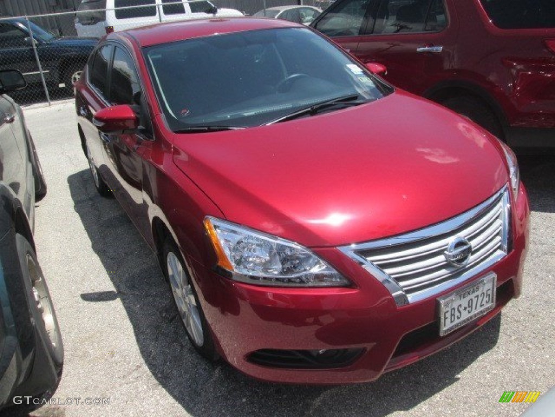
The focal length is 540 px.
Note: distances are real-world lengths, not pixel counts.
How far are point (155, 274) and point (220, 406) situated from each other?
4.87 ft

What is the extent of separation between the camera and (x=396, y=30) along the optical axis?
5.05m

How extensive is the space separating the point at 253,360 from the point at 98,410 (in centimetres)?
87

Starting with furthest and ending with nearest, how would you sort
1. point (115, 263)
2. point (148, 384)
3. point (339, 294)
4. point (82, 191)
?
point (82, 191) → point (115, 263) → point (148, 384) → point (339, 294)

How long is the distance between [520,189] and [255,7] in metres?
17.2

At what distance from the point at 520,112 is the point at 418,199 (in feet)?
7.79

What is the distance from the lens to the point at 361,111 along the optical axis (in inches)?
121

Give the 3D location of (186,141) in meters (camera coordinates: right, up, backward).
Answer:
(-0.48, 0.35, -2.82)

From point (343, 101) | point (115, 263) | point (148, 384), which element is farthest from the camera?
point (115, 263)

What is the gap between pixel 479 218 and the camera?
2.33 meters

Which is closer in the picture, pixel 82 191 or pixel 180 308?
pixel 180 308

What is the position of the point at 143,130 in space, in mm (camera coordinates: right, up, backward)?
(-782, 455, -3146)

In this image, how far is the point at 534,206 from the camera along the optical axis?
165 inches

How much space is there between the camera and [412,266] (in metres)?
2.13

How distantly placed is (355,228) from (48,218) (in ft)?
12.6

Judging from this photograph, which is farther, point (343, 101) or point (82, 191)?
point (82, 191)

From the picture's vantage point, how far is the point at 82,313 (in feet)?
11.2

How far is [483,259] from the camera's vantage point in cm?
231

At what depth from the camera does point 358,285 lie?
2.07 m

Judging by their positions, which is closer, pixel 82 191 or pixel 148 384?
pixel 148 384

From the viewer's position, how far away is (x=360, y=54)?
17.5ft

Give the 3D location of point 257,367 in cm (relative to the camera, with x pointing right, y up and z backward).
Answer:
(-8, -67, -227)

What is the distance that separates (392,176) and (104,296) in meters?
2.15
